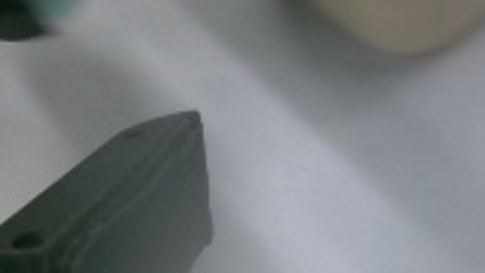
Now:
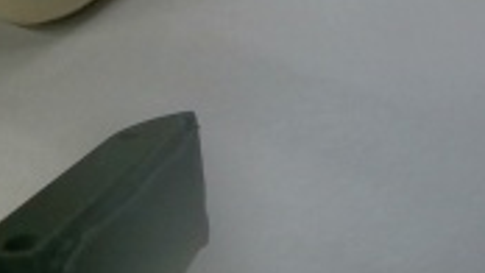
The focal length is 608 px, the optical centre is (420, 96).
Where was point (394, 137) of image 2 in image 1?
out of view
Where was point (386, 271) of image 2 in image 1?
out of view
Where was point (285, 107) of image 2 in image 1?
out of view
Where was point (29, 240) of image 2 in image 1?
on the gripper
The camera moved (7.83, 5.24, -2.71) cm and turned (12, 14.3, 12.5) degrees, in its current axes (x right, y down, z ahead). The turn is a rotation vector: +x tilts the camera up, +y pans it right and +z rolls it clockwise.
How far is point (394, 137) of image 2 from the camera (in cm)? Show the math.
In image 1: out of view, so can't triangulate
Depth by eye ≈ 16.8 cm
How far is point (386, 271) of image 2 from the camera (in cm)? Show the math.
In image 1: out of view, so can't triangulate
Depth by eye ≈ 14.2 cm
